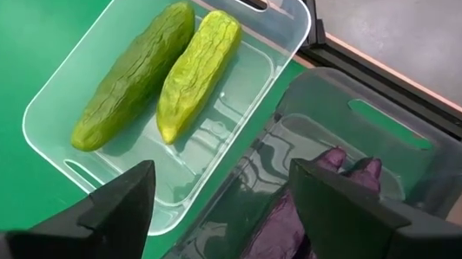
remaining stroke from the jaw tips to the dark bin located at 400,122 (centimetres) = 7.2
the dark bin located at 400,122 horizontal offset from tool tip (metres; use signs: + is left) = -0.123
